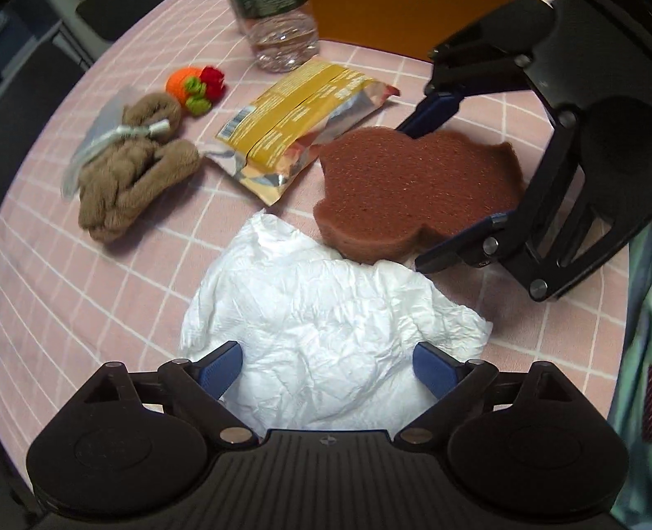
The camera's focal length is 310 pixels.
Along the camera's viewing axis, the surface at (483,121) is 19.7 centimetres out.
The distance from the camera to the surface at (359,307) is 13.9 centimetres.
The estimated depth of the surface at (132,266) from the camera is 19.9 centimetres.
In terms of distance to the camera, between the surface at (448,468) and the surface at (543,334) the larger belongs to the surface at (543,334).
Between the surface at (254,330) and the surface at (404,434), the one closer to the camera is the surface at (404,434).
